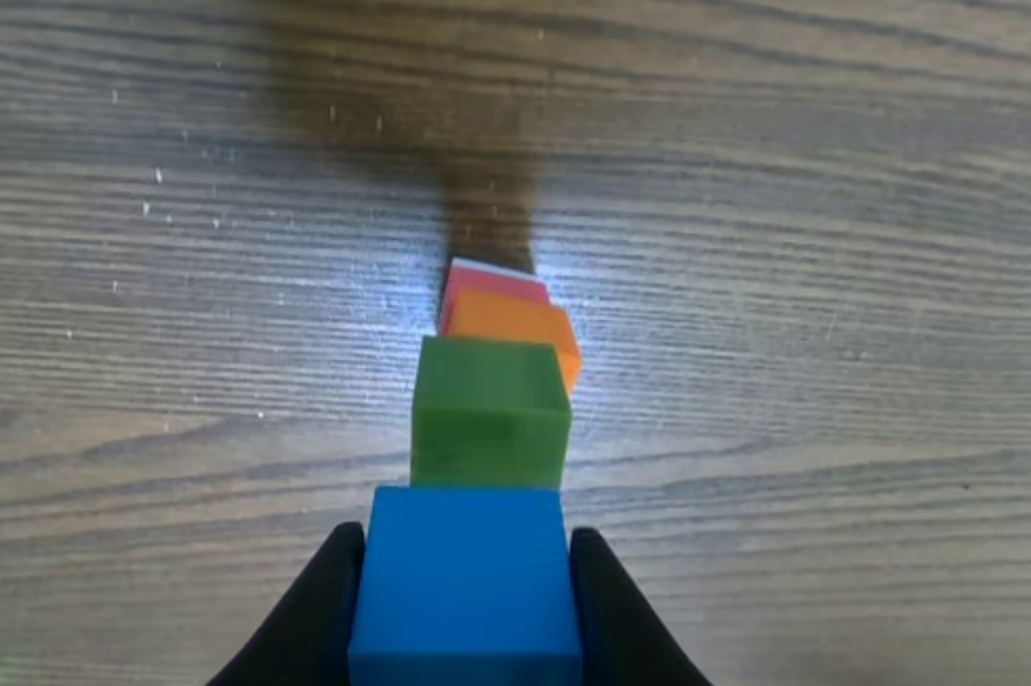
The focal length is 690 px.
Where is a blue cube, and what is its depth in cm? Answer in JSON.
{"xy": [468, 642], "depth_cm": 7.7}
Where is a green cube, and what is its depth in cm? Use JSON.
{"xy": [491, 396], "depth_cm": 11.6}
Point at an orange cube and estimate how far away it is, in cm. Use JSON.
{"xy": [491, 314], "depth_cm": 15.6}
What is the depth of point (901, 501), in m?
0.244
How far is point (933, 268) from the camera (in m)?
0.208
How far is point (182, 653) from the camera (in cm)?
27.8
